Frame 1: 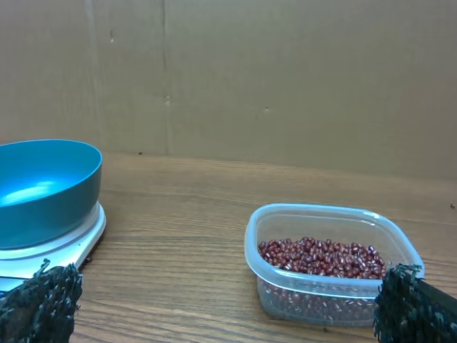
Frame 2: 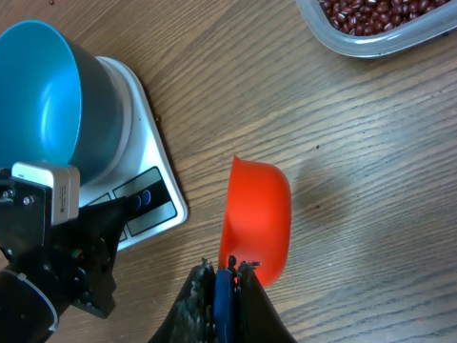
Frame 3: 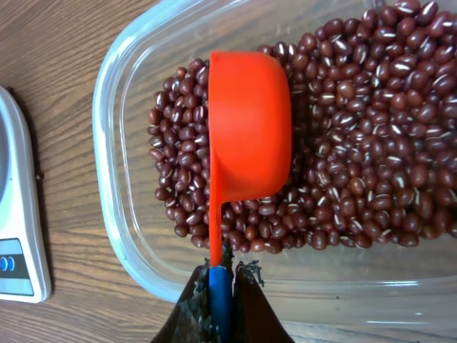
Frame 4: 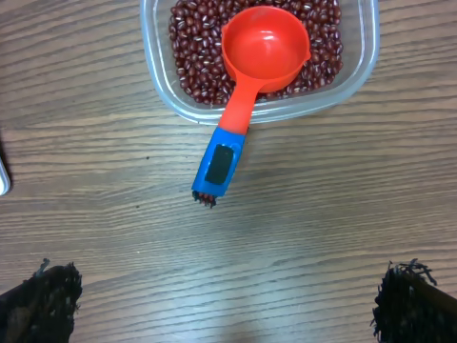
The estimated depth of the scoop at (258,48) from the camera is 24.4 centimetres.
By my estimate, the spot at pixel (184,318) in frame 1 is 29.5 centimetres from the camera.
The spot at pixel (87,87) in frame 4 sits 29.3 centimetres from the camera.
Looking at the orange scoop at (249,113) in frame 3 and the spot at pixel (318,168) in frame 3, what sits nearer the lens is the orange scoop at (249,113) in frame 3.
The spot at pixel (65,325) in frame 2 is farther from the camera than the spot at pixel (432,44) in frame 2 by 17.5 centimetres.
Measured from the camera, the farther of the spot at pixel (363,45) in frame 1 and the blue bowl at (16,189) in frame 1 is the spot at pixel (363,45) in frame 1.
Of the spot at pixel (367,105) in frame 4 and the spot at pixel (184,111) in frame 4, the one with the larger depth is the spot at pixel (367,105) in frame 4.
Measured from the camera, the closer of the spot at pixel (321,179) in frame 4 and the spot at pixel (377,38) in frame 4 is the spot at pixel (377,38) in frame 4.
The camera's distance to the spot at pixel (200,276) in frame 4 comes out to 32.3 centimetres.
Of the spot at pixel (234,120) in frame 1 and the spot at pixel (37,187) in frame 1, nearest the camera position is the spot at pixel (37,187) in frame 1.
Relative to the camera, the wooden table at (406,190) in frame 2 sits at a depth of 23.4 centimetres.
